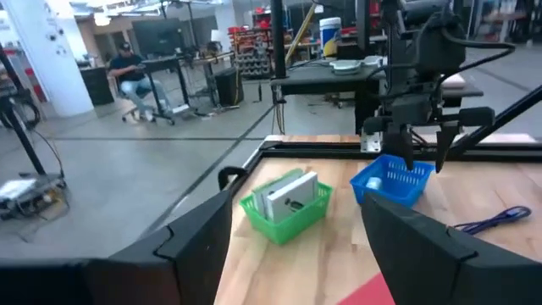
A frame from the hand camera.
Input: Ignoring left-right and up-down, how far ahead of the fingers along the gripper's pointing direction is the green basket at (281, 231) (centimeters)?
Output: around 29.6 centimetres
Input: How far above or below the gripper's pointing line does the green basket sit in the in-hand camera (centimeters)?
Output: 22.5 centimetres down
